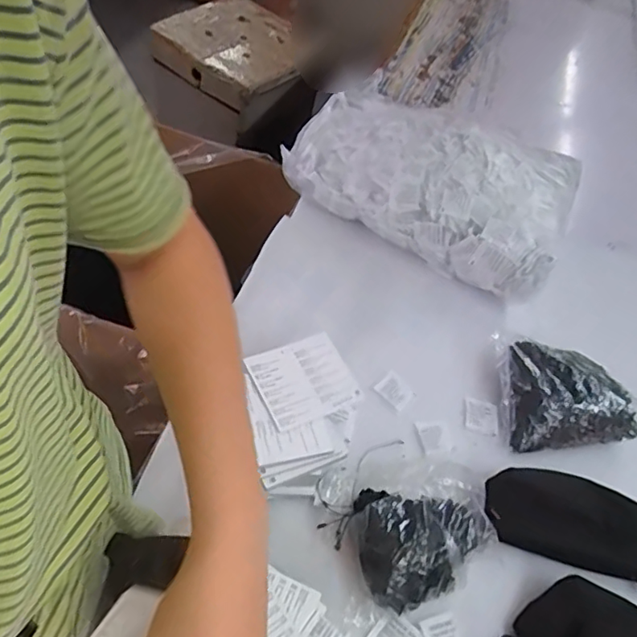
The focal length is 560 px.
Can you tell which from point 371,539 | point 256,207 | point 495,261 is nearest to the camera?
point 371,539

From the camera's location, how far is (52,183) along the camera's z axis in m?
0.25

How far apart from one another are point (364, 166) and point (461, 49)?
71.1 cm

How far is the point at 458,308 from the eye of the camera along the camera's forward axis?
0.77m

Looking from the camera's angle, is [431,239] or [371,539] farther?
[431,239]

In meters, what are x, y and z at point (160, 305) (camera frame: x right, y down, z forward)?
(-0.105, -0.009, 0.369)

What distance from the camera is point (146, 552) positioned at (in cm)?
44.0

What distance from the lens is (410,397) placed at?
2.174ft

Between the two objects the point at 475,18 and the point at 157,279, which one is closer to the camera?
the point at 157,279

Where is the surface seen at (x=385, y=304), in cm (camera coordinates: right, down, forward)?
(9.4, -2.0, 77.8)

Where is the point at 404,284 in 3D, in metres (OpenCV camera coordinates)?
(0.124, -0.049, 0.797)

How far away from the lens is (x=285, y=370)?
577mm

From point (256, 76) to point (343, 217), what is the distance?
0.93 m

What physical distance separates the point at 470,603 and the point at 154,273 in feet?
1.38

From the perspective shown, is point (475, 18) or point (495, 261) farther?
point (475, 18)

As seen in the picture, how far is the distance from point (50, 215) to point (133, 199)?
0.209 ft

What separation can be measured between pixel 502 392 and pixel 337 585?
300 mm

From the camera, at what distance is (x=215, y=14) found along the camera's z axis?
1692 millimetres

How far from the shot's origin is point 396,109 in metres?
0.90

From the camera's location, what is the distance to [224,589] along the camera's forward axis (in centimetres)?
30.3

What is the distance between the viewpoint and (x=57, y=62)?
0.23 metres

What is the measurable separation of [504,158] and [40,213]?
69.5 centimetres

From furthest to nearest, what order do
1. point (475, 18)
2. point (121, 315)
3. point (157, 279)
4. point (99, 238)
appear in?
point (475, 18) → point (121, 315) → point (157, 279) → point (99, 238)
